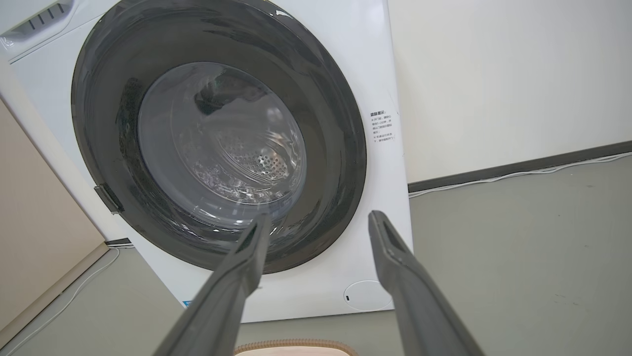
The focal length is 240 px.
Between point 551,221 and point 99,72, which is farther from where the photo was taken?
point 551,221

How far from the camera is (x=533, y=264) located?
0.574m

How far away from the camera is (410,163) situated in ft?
3.235

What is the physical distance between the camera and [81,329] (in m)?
0.871

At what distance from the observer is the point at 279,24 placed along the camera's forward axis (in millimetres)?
313

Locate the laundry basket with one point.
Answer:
[296, 346]

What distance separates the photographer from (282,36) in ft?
1.047

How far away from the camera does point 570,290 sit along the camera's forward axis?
1.616ft

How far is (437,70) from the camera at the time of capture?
2.611 feet

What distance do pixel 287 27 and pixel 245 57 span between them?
0.070m

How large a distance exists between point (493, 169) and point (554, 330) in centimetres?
70.4

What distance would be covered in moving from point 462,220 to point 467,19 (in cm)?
62.3

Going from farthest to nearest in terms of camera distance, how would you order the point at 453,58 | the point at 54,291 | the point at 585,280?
the point at 54,291
the point at 453,58
the point at 585,280

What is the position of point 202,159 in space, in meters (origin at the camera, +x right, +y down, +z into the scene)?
(-0.229, -0.076, 0.487)

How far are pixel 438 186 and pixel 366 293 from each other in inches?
25.50

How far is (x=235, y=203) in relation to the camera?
505mm

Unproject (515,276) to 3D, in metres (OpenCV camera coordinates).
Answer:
(0.472, 0.187, 0.565)

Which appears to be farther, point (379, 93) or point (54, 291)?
point (54, 291)
